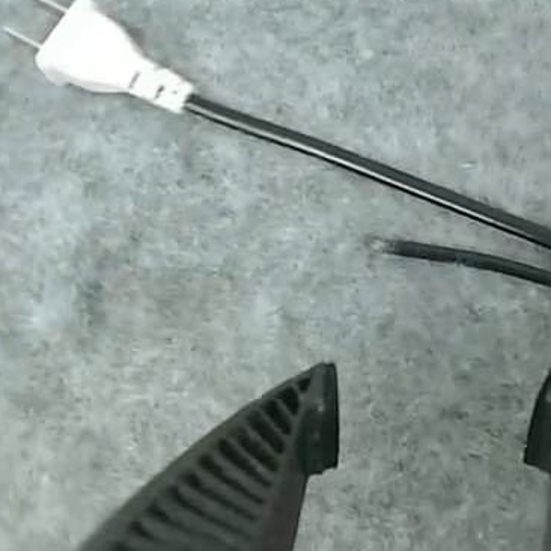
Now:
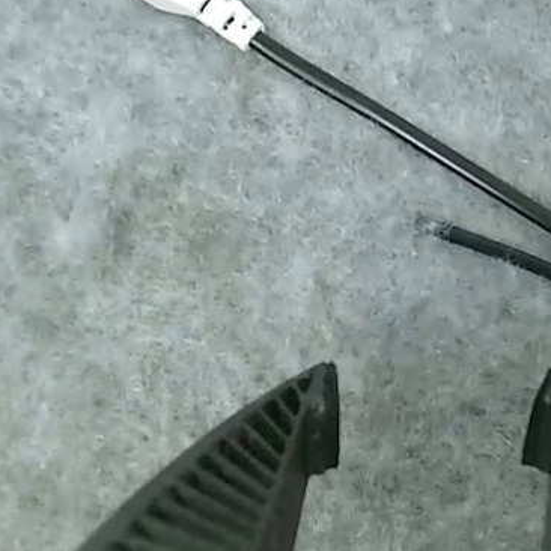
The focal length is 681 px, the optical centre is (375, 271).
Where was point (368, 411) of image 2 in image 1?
[353, 432]
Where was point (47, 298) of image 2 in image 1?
[33, 377]
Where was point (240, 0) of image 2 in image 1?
[168, 68]
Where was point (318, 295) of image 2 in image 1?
[285, 330]
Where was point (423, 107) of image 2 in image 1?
[358, 133]
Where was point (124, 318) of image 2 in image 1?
[108, 383]
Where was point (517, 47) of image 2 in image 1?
[439, 59]
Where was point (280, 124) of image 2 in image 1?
[225, 175]
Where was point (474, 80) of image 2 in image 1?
[404, 98]
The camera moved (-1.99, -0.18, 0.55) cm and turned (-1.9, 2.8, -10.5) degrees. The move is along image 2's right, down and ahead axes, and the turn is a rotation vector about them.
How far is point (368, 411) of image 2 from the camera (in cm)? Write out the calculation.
Same point in image 1: (353, 432)
Lens distortion: small
Corrected for the turn = (353, 432) rotated by (1.9, -2.8, 10.5) degrees = (293, 399)
Disparity in x = 293 - 368 = -75 px
Pixels from centre = 293 - 375 = -82 px
Depth = (focal length · move right - pixels from centre · move ahead) / disparity = (681 · (-1.99) - (-82) · 0.55) / (-75) = (-1355.19 - (-45.1)) / (-75) = -1310.09 / (-75) = 17.5 cm
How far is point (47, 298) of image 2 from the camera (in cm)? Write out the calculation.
Same point in image 1: (33, 377)
Lens distortion: small
Corrected for the turn = (33, 377) rotated by (1.9, -2.8, 10.5) degrees = (-20, 288)
Disparity in x = -20 - 47 = -67 px
Pixels from centre = -20 - 375 = -395 px
Depth = (focal length · move right - pixels from centre · move ahead) / disparity = (681 · (-1.99) - (-395) · 0.55) / (-67) = (-1355.19 - (-217.25)) / (-67) = -1137.94 / (-67) = 17.0 cm
